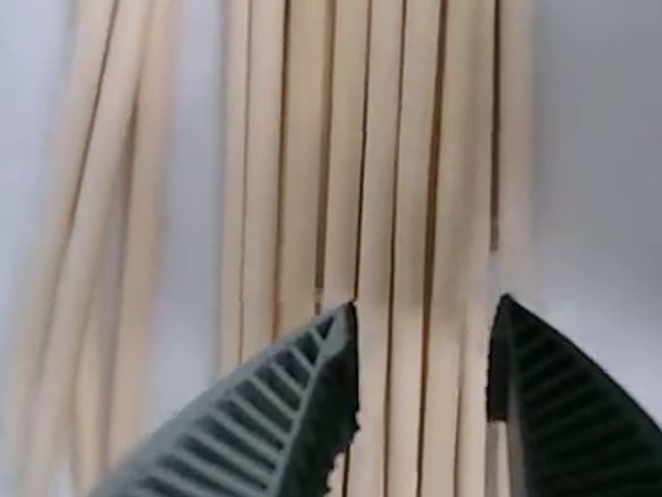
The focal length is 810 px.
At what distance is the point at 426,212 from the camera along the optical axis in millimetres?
132

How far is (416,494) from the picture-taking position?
0.479 ft

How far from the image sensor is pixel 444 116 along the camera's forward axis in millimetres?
127

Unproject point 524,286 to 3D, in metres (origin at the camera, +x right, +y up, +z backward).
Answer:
(0.032, -0.006, -0.135)

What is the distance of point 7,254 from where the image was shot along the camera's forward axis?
14.4 centimetres

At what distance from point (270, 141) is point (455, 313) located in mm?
42

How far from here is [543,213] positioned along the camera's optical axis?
0.13 metres

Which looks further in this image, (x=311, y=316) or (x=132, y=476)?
(x=311, y=316)

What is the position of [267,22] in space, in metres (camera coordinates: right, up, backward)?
(-0.010, 0.035, -0.125)

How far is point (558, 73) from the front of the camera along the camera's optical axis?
0.12m

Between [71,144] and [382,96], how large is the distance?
5.2 centimetres

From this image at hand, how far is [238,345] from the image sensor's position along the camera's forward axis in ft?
0.46

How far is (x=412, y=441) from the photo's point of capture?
0.14 m

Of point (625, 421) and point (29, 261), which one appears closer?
point (625, 421)

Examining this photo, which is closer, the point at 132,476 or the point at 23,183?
the point at 132,476

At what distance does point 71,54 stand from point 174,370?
5.6cm

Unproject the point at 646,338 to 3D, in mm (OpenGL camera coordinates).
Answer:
(54, -15, -137)

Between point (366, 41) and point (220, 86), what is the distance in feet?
0.08

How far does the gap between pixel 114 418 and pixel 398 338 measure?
5.3cm

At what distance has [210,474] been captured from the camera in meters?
0.10

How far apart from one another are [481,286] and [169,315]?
0.177ft
